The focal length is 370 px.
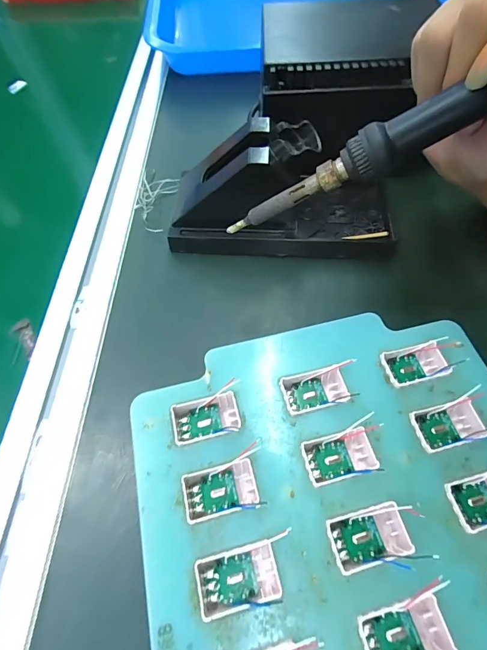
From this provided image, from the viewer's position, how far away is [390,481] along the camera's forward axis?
166mm

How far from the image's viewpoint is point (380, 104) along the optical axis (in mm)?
256

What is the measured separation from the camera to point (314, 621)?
143 millimetres

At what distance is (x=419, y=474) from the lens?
168 millimetres

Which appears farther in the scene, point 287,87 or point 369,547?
point 287,87

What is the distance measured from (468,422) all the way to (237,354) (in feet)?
0.390

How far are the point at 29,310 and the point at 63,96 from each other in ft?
2.284

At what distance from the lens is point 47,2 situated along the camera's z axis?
529mm

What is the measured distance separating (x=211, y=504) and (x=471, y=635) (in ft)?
0.349

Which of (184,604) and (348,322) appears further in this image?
(348,322)

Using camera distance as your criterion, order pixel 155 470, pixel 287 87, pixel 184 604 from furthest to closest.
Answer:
pixel 287 87 → pixel 155 470 → pixel 184 604

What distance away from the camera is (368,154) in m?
0.153

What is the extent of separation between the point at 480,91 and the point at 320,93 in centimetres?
14.1

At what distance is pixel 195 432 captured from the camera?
0.185 m

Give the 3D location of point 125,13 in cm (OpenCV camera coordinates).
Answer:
(-18.2, -48.1, 55.0)

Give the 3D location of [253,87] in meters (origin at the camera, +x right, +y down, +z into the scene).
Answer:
(0.011, -0.254, 0.385)

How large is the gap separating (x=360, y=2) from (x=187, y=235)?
23.6cm

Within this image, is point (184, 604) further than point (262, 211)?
No

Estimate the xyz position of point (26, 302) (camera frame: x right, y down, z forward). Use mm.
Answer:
(-703, -75, 1209)

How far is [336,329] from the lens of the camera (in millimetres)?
204

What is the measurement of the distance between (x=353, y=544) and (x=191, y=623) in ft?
0.231

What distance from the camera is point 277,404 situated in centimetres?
18.4

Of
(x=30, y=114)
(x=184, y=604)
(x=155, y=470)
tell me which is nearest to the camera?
(x=184, y=604)
